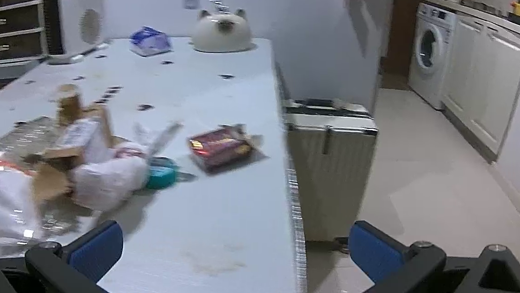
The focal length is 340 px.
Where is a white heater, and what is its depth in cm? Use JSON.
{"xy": [75, 20], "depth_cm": 87.8}
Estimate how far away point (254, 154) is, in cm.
48.2
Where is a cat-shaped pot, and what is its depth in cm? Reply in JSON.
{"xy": [222, 31], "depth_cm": 92.9}
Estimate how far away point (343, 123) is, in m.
1.061
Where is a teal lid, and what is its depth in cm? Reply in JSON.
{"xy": [160, 171], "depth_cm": 41.1}
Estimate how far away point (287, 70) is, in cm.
118.5
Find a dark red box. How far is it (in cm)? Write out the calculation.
Location: (220, 146)
Endpoints: (191, 158), (252, 136)
Apparent span = sqrt((252 - 191)**2 + (158 - 136)**2) = 65 px
Physical span ~ 8.7 cm
Depth = focal length * physical span / apparent span = 340 * 8.7 / 65 = 45.5 cm
